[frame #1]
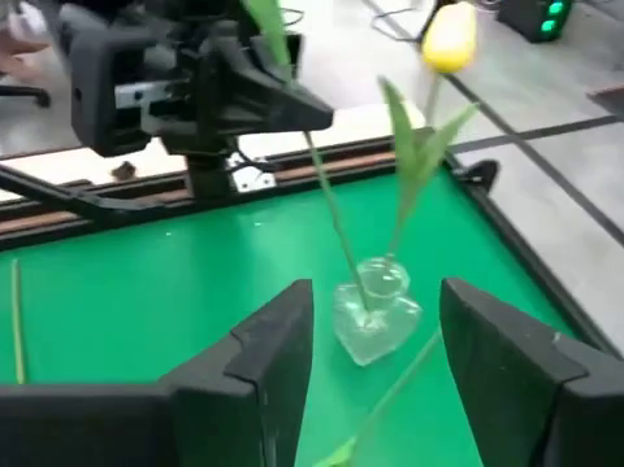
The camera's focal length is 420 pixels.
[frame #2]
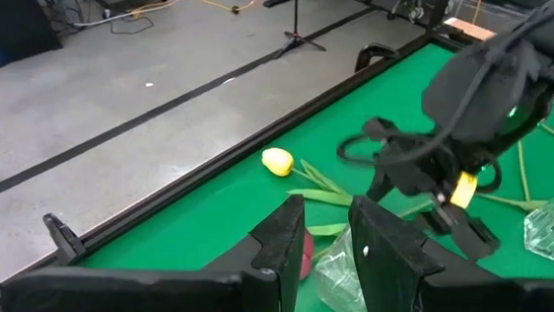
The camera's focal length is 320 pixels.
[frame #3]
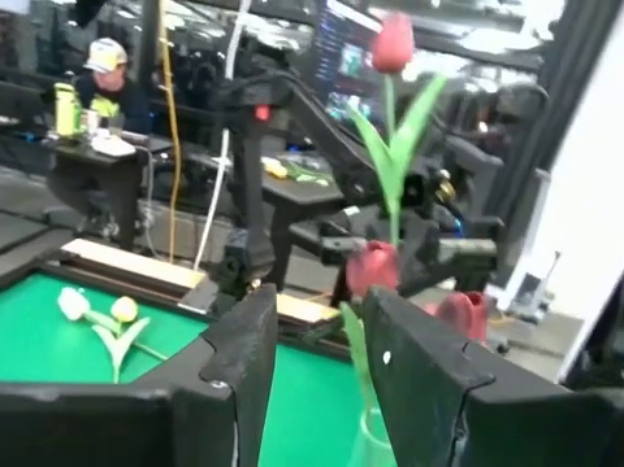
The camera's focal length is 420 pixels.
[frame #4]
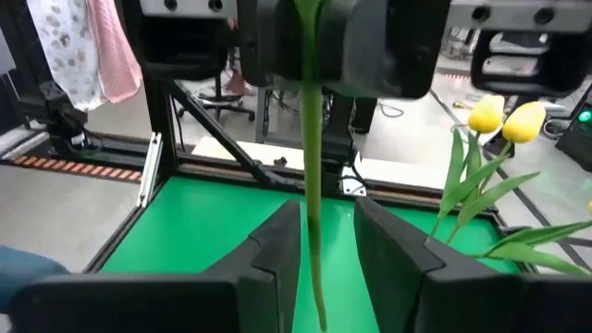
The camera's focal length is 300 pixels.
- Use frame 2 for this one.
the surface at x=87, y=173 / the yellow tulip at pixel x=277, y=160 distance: 143.5 cm
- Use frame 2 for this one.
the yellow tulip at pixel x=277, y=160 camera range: 44.6 cm
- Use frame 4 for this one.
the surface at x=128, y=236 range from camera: 54.6 cm
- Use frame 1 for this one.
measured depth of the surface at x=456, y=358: 9.3 cm
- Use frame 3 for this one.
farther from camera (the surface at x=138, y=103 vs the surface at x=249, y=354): The surface at x=138, y=103
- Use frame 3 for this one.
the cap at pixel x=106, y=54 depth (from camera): 233.6 cm
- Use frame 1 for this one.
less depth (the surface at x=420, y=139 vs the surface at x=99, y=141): The surface at x=99, y=141
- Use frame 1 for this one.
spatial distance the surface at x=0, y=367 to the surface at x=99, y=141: 36.0 cm
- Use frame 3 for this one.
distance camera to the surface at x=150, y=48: 320.8 cm
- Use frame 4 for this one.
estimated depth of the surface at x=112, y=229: 59.6 cm
